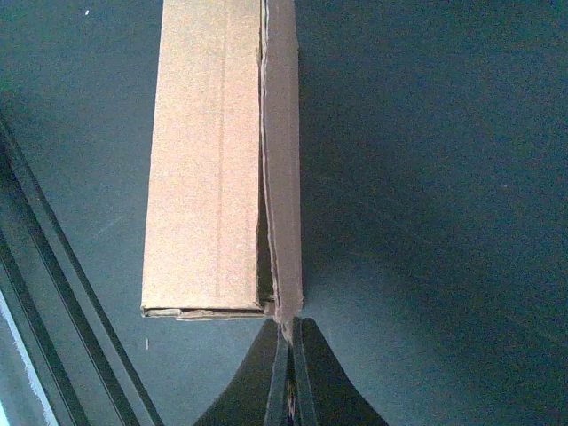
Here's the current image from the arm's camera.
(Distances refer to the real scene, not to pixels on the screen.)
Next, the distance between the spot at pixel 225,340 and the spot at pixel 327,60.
7.8 inches
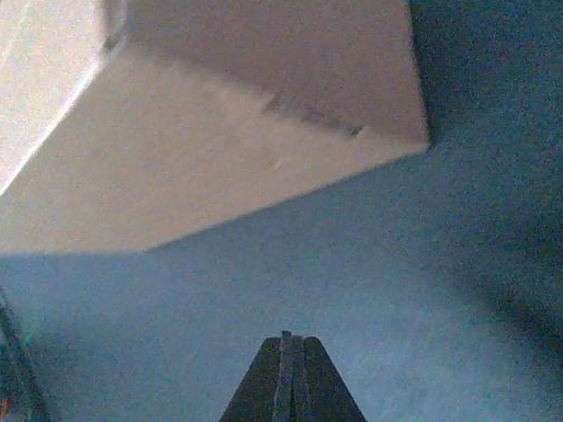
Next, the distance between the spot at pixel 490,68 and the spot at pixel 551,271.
2.1 inches
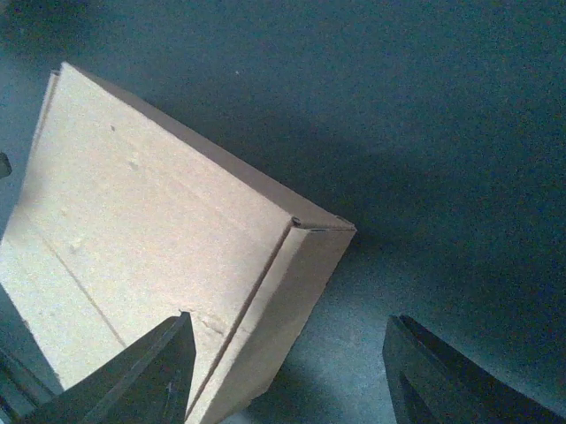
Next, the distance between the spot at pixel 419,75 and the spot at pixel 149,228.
5.0 inches
